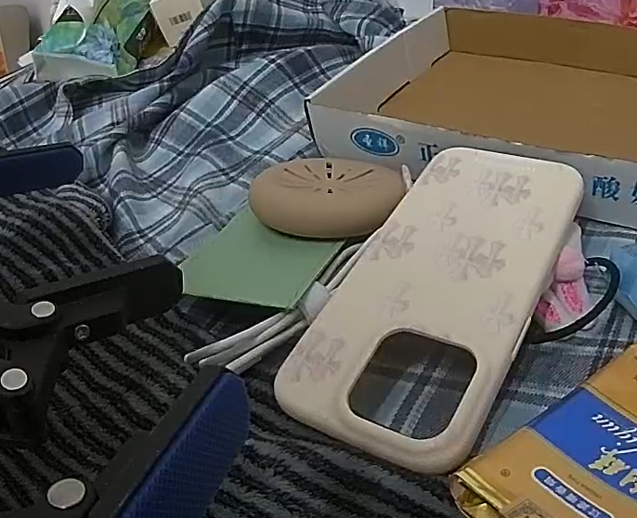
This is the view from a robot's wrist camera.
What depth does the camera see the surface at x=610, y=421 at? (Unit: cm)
14.4 cm
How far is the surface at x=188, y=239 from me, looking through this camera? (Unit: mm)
297 mm
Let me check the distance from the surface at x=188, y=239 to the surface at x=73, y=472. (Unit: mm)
145 mm
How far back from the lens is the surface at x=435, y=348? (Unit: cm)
19.7 cm
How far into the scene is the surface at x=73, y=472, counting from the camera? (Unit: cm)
18.1 cm
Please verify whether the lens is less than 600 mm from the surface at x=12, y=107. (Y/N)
Y
